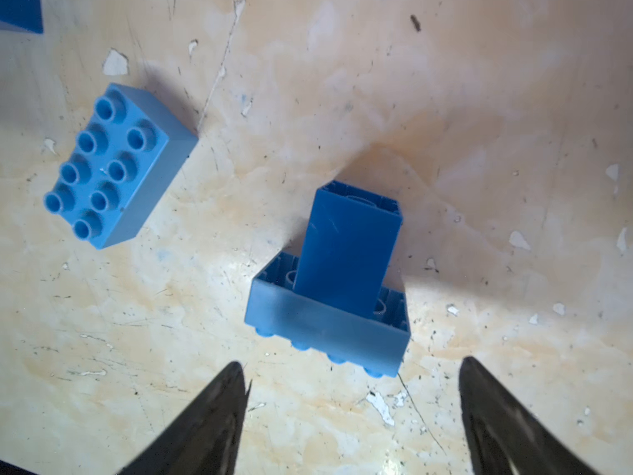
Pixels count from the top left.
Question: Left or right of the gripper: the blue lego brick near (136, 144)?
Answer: Left.

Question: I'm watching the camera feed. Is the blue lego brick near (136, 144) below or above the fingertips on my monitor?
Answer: Above.

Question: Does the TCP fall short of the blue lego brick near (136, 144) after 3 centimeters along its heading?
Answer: Yes.

